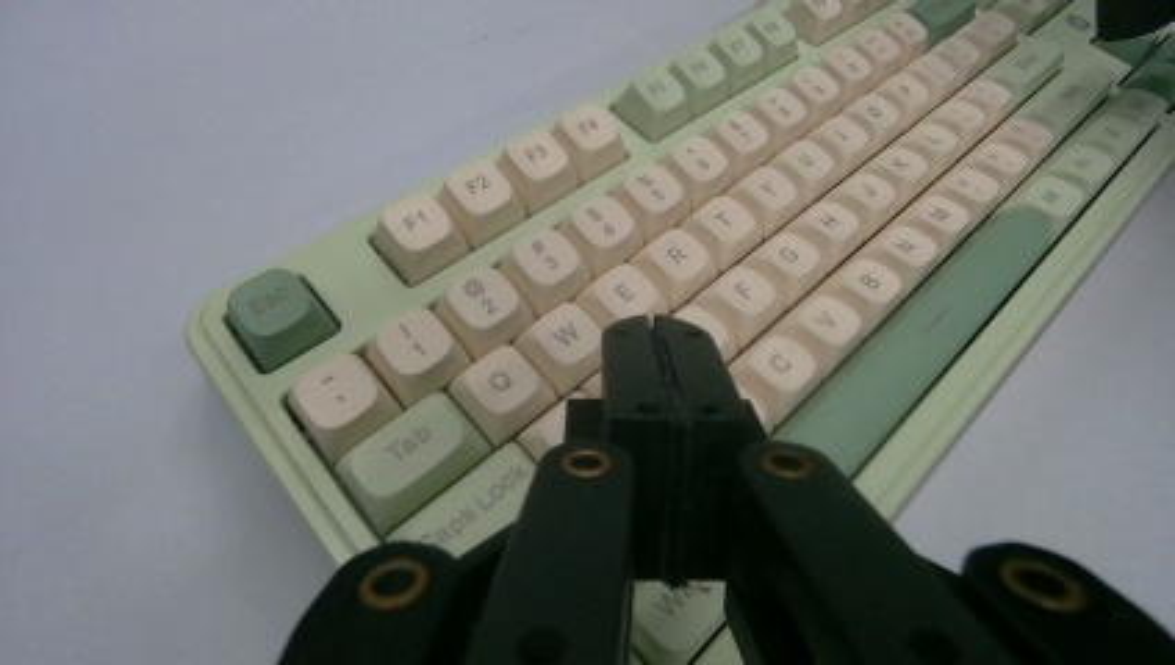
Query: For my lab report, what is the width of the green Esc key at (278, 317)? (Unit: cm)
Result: Around 1.7 cm.
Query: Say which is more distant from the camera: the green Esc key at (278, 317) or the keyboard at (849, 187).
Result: The keyboard.
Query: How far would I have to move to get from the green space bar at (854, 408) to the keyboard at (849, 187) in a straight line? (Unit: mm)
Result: Around 73 mm.
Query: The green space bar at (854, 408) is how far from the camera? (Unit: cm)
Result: Around 13.7 cm.
